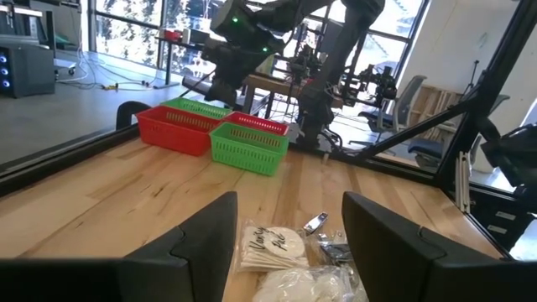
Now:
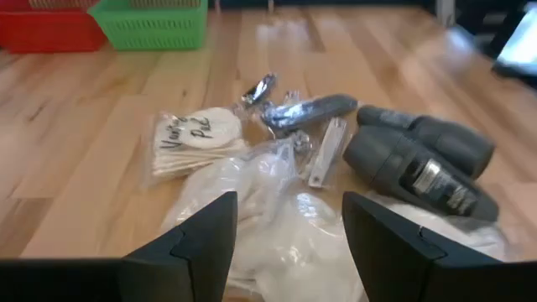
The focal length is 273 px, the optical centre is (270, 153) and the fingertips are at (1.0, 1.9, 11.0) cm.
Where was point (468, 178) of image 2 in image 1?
out of view
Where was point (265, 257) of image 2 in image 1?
out of view
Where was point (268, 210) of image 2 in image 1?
out of view
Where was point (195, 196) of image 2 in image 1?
[273, 290]
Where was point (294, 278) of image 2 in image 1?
out of view
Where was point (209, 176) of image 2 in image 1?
[285, 278]
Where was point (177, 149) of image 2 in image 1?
[260, 251]
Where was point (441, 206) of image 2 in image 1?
out of view
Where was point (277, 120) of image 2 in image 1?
[330, 251]
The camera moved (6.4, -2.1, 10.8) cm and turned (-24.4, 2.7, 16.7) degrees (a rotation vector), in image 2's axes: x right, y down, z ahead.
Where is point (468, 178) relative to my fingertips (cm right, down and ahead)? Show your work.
Same point in image 1: out of view, so can't triangulate
Depth by eye ≈ 19.4 cm
Right of the camera ≈ 14.3 cm
Down from the camera ≈ 1.8 cm
From the fingertips = (right, down, depth) - fingertips = (14.3, 1.8, 19.4) - (1.0, 1.9, 11.0) = (13.3, -0.1, 8.4) cm
If I closed now, would that point be between the fingertips? no
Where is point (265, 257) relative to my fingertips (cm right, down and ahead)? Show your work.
Same point in image 1: out of view, so can't triangulate
Depth by eye ≈ 15.3 cm
Right of the camera = (x - centre x) · depth / focal length = (265 - 270) · 15.3 / 273 = -0.3 cm
Down from the camera = (y - centre y) · depth / focal length = (257 - 153) · 15.3 / 273 = 5.8 cm
From the fingertips = (right, down, depth) - fingertips = (-0.3, 5.8, 15.3) - (1.0, 1.9, 11.0) = (-1.3, 3.9, 4.3) cm
If I closed now, would that point be between the fingertips? no
